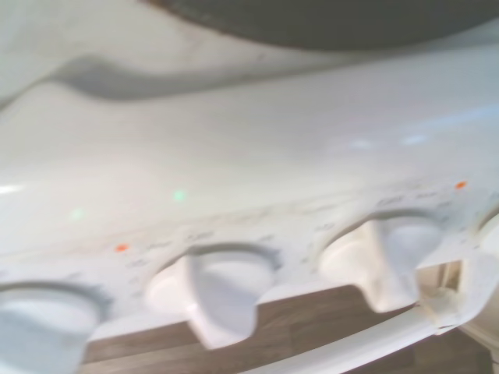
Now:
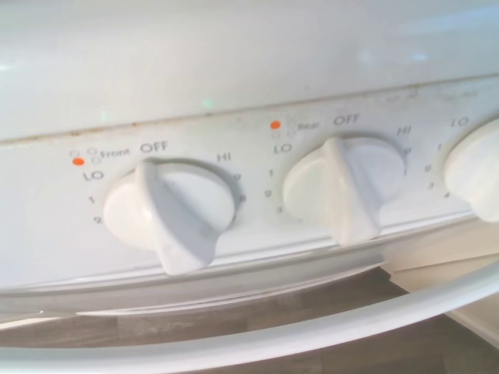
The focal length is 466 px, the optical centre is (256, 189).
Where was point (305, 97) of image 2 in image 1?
[145, 227]
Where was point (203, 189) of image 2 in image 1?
[55, 308]
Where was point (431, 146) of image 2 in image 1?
[301, 246]
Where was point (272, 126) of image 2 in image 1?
[119, 249]
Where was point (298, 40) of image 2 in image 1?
[117, 188]
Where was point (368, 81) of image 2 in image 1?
[209, 211]
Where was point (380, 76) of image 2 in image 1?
[220, 206]
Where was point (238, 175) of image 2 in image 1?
[99, 285]
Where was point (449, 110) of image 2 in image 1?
[309, 220]
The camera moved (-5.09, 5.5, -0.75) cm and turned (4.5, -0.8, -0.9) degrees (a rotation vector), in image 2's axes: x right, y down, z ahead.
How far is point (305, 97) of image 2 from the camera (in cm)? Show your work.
In image 1: (145, 227)
Lens distortion: small
Corrected for the turn = (145, 227) rotated by (-4.5, 0.8, 0.9) degrees = (150, 262)
Shift in y = 262 - 97 = 165 px
Pixels from centre = 262 - 189 = 73 px
Depth = (focal length * move down - pixels from centre * move ahead) / shift = (466 * 5.5 - 73 * (-0.75)) / 165 = (2563 - (-54.75)) / 165 = 2617.75 / 165 = 15.9 cm
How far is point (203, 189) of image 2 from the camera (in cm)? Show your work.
In image 1: (55, 308)
Lens distortion: small
Corrected for the turn = (55, 308) rotated by (-4.5, 0.8, 0.9) degrees = (56, 344)
Shift in y = 344 - 189 = 155 px
Pixels from centre = 344 - 189 = 155 px
Depth = (focal length * move down - pixels from centre * move ahead) / shift = (466 * 5.5 - 155 * (-0.75)) / 155 = (2563 - (-116.25)) / 155 = 2679.25 / 155 = 17.3 cm
